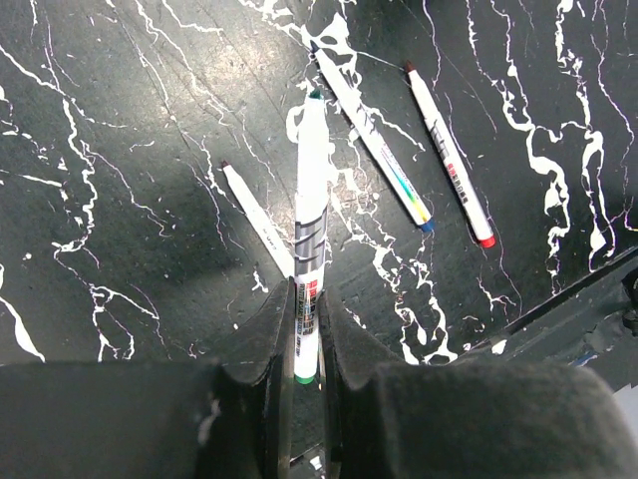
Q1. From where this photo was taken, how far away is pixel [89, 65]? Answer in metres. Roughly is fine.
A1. Approximately 0.19 m.

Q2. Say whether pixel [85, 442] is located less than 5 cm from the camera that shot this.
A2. Yes.

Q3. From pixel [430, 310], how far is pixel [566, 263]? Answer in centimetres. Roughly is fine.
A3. Approximately 12 cm.

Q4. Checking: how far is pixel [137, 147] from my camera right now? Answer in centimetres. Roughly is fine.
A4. Approximately 21 cm.

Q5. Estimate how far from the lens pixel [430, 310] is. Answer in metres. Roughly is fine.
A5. Approximately 0.28 m.

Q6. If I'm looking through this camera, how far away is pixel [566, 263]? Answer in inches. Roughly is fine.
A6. Approximately 12 in.

